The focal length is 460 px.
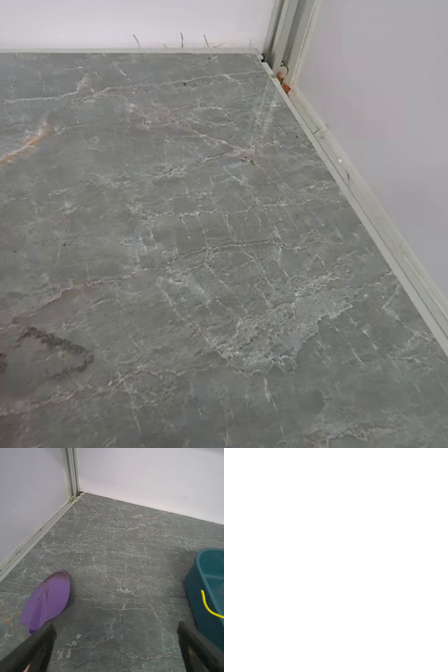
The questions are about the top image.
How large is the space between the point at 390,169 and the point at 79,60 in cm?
28.8

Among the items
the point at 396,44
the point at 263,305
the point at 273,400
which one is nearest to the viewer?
the point at 273,400

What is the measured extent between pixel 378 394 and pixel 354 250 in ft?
0.34

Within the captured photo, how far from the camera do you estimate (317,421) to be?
9.34 inches

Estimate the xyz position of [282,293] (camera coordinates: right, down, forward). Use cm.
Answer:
(3.7, 4.3, 29.1)

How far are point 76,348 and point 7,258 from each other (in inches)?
2.84

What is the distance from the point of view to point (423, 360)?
278 mm

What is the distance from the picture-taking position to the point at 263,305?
0.925ft

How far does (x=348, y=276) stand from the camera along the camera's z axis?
31.1 centimetres

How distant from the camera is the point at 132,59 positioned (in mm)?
443

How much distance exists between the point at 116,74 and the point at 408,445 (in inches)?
14.06

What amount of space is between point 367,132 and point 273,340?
0.22 meters

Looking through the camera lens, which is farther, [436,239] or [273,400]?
[436,239]

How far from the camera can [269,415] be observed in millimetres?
234

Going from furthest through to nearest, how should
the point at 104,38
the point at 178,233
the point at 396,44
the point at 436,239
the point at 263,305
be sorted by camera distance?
the point at 104,38 → the point at 396,44 → the point at 436,239 → the point at 178,233 → the point at 263,305

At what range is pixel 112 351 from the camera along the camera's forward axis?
0.783 ft

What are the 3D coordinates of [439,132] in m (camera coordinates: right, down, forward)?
(0.153, -0.058, 0.342)

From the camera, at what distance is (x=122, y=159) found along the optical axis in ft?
1.14

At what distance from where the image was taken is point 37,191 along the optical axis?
307 millimetres

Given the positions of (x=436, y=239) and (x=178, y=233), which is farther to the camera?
(x=436, y=239)

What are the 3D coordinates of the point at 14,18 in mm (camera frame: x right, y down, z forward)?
(-198, -178, 438)

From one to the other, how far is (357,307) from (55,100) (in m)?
0.28

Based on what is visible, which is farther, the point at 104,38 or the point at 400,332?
the point at 104,38
